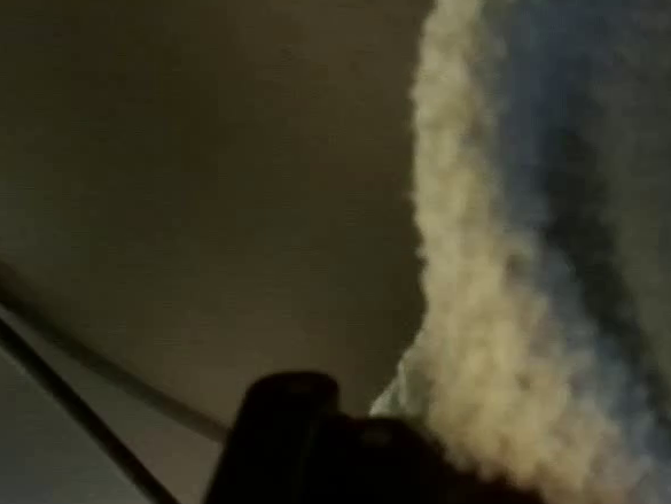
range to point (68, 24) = 232 mm.
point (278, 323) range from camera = 286 mm.
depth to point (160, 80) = 233 mm.
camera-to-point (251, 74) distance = 218 mm.
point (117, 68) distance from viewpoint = 236 mm.
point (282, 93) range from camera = 218 mm.
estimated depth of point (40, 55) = 245 mm.
